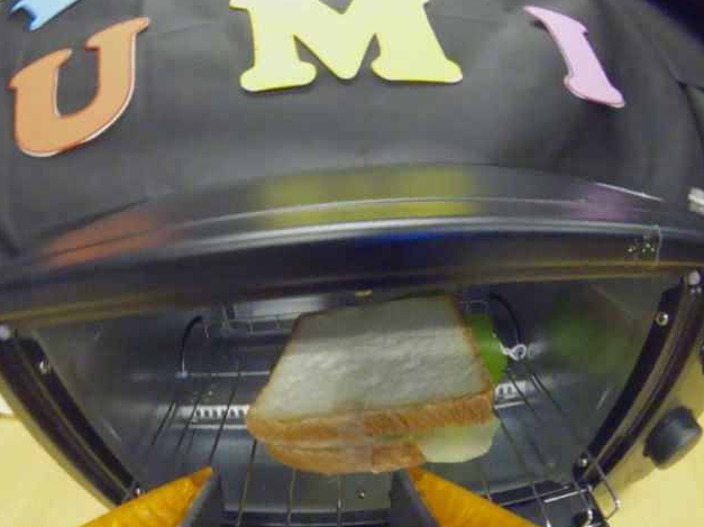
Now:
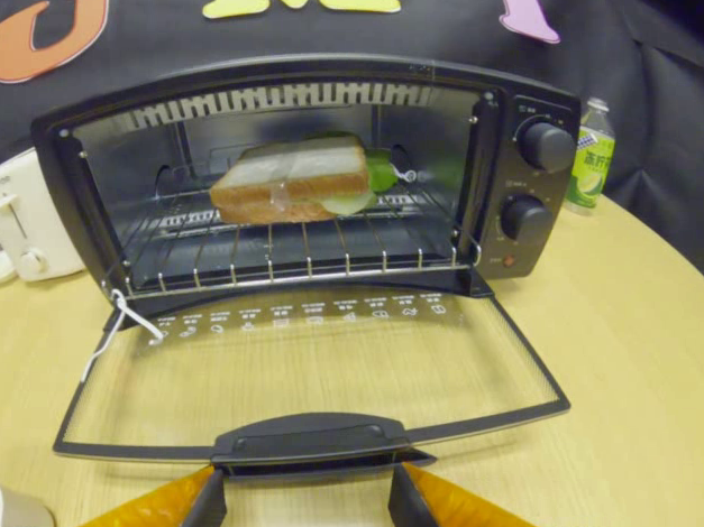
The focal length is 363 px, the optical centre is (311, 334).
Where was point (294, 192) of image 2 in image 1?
[376, 428]
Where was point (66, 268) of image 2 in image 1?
hidden
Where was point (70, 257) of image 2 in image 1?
hidden
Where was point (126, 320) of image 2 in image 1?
out of view
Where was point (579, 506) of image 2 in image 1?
out of view
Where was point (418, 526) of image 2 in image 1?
on the gripper
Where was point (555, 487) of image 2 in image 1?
out of view
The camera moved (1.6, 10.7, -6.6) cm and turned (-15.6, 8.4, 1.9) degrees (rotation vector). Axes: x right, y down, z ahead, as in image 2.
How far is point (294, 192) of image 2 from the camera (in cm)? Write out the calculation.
Match in image 1: (376, 428)
Lens distortion: too large to triangulate
Depth: about 20.9 cm
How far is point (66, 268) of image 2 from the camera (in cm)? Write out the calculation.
Match in image 1: hidden, so can't triangulate
Depth: about 29.6 cm
